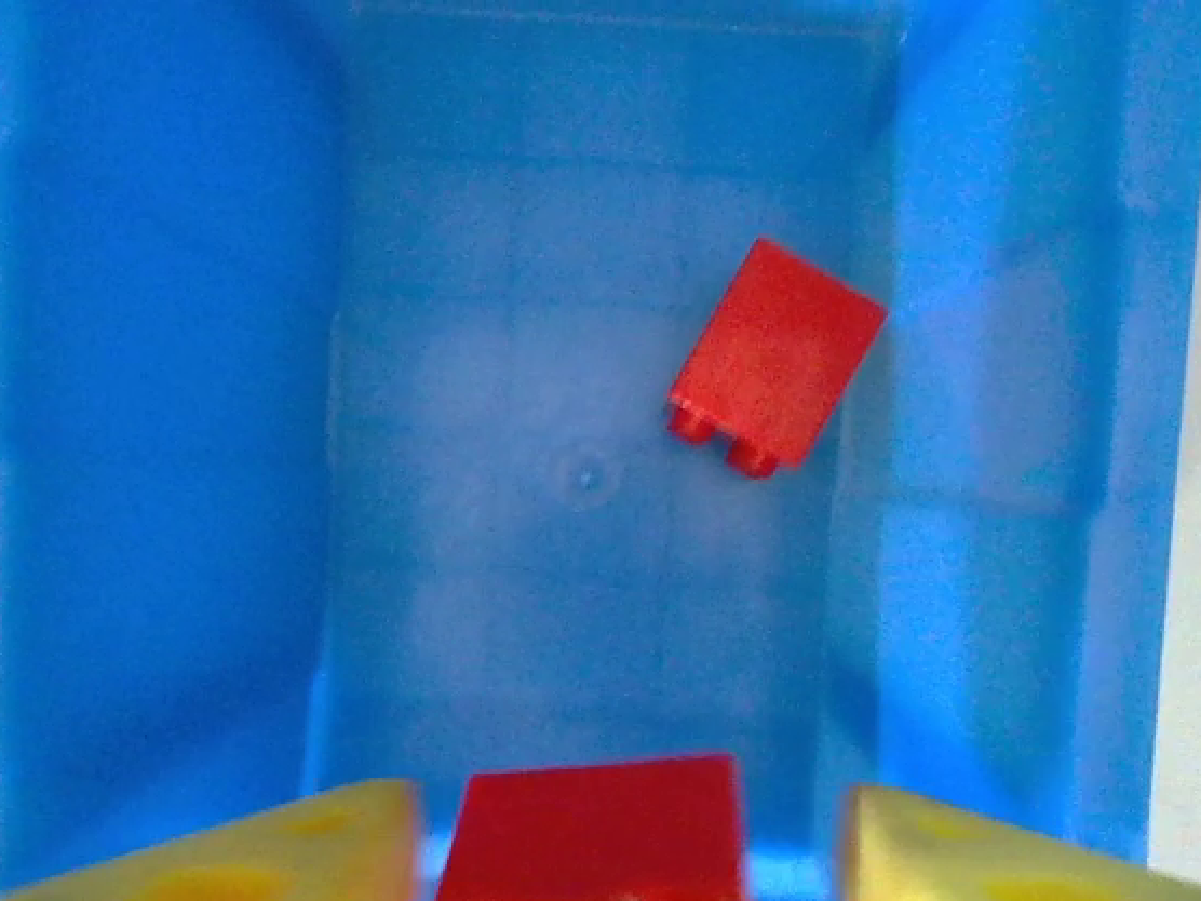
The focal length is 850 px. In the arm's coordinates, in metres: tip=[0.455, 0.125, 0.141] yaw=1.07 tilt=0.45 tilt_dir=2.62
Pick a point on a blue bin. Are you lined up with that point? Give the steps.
Blue bin: pixel (325, 297)
Going straight down, the gripper lands at: (632, 822)
Error right in the image ≈ -0.071 m
Error up in the image ≈ 0.082 m
Image right, in the arm's axes = (cos(yaw), sin(yaw)) = (cos(1.07), sin(1.07)) = (0.480, 0.877)
Image up, in the arm's axes = (-sin(yaw), cos(yaw)) = (-0.877, 0.480)
Move = error right * image right + error up * image up = -0.071 * (0.480, 0.877) + 0.082 * (-0.877, 0.480) = (-0.106, -0.023) m
Goal = tip + move = (0.455, 0.125) + (-0.106, -0.023) = (0.349, 0.102) m
Length of the move = sqrt((-0.106)^2 + (-0.023)^2) = 0.108 m
Lined up (within 0.02 m)? 0.108 >= 0.02, so no
